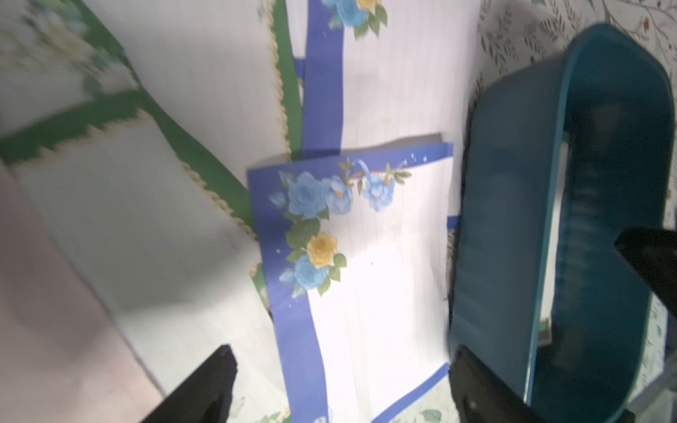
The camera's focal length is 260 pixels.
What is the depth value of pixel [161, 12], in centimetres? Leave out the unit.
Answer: 10.5
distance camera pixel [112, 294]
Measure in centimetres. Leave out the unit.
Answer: 10.7
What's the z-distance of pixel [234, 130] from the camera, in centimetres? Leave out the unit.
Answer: 12.1
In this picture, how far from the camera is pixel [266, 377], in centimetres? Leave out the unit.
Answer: 13.6
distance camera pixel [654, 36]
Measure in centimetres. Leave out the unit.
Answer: 31.6
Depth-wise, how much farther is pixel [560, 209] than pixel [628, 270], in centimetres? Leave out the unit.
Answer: 3.3
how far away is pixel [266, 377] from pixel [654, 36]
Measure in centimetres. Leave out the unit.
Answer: 53.9
